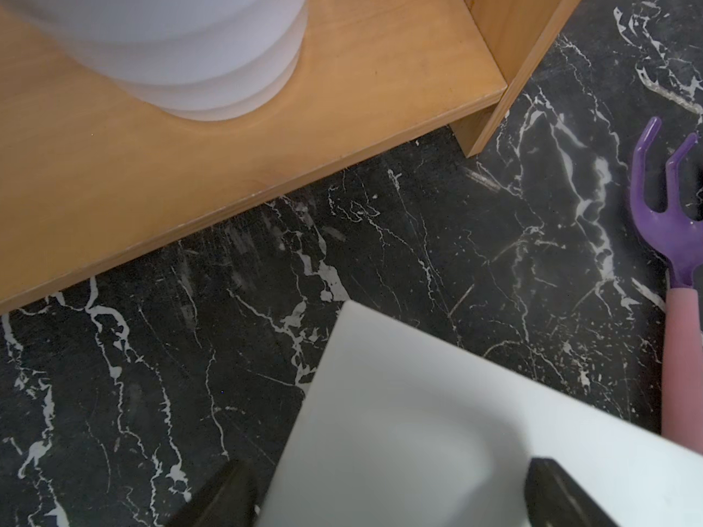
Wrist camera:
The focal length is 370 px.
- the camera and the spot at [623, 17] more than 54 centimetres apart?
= no
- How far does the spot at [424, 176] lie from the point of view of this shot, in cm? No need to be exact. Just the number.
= 24
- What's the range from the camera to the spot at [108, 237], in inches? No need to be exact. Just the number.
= 7
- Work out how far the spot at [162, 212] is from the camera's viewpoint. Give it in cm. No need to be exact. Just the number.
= 17
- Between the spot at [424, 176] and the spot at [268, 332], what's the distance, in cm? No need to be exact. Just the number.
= 14
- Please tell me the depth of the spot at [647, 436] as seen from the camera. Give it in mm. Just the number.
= 79
